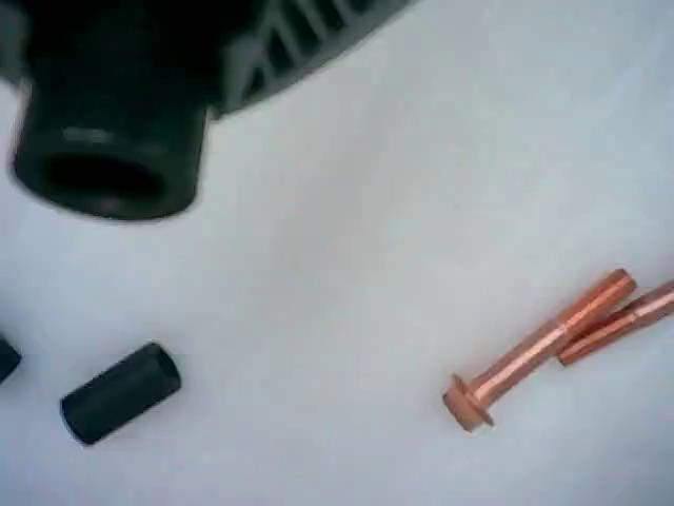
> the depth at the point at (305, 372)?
30.8 centimetres
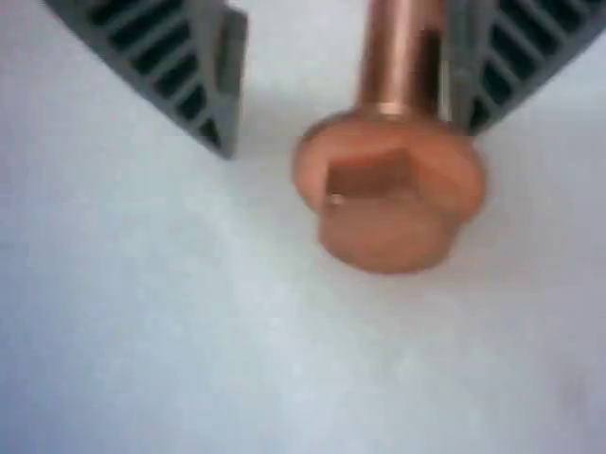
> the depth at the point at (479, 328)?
16.4 centimetres
